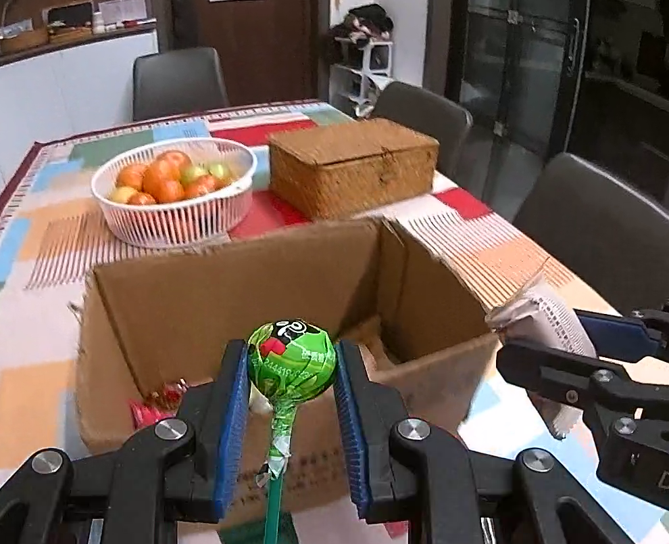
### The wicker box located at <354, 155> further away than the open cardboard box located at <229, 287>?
Yes

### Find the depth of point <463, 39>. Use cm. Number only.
166.1

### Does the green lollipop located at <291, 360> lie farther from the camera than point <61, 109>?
No

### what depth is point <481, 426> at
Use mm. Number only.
334

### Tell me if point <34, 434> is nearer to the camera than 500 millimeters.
Yes

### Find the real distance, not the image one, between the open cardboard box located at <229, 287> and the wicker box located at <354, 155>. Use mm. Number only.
337

